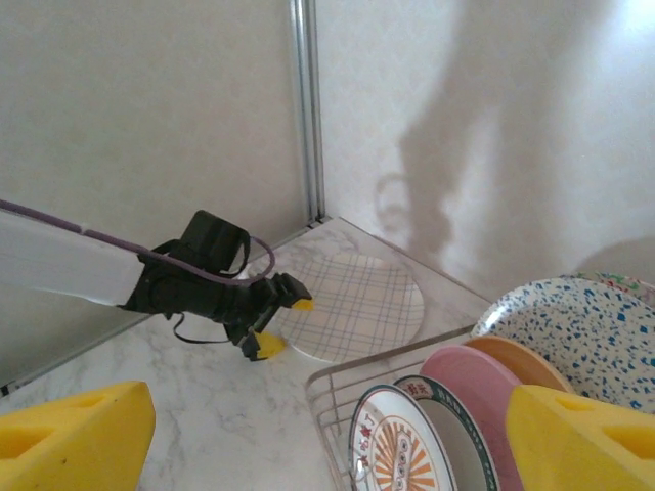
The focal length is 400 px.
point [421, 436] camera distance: 35.9 cm
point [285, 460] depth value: 49.0 cm
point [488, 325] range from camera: 48.2 cm
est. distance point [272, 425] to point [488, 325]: 30.3 cm
